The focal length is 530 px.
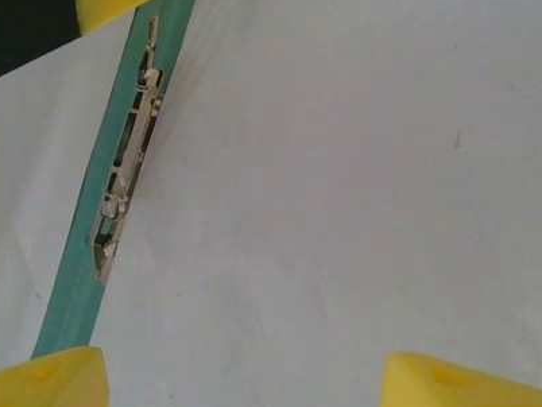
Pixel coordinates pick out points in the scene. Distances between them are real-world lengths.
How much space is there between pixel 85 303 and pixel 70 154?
3.60 inches

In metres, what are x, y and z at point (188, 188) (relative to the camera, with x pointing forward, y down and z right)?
(0.232, -0.007, -0.037)

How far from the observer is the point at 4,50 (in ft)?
0.553

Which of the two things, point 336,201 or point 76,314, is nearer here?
point 336,201

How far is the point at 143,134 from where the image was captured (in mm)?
251

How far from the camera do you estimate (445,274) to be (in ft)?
0.512

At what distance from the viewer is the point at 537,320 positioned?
140 mm

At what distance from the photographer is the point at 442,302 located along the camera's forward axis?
15.5 cm

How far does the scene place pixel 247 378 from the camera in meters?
0.195

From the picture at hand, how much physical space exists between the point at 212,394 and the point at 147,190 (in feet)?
0.320

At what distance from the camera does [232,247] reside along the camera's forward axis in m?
0.210

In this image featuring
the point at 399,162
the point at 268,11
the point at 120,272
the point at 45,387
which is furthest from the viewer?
the point at 120,272

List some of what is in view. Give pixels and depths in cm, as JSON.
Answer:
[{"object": "clip", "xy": [127, 181], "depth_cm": 25.4}]

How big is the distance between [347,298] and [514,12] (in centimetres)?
10.0

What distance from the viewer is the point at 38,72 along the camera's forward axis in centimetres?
35.5

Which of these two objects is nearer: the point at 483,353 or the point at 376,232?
the point at 483,353

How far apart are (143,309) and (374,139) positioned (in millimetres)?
129

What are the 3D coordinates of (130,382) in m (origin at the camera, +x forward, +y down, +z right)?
(0.236, 0.079, -0.062)
